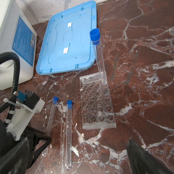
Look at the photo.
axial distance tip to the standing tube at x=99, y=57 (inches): 5
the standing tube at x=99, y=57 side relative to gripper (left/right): right
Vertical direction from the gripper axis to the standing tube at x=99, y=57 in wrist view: up
